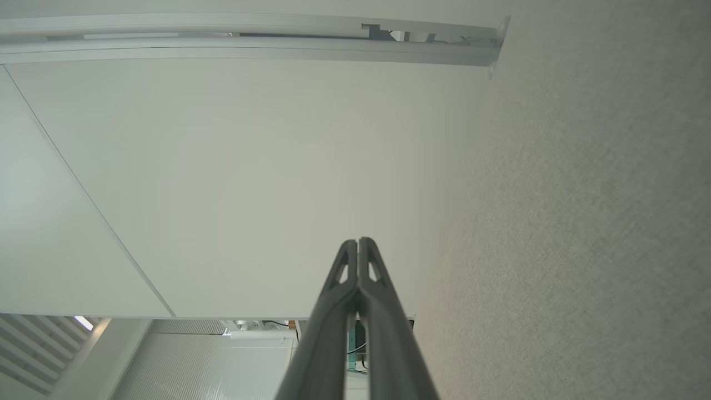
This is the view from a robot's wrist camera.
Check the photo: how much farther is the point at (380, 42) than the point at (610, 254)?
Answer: About 37.6cm.
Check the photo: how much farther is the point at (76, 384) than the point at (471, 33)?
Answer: About 148.3cm.
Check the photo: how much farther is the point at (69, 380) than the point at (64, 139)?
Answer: About 131.4cm.
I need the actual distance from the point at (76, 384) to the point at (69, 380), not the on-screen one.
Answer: About 8.7cm.
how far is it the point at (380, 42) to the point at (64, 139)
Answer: About 76.2cm.
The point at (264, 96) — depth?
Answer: About 58.0cm.
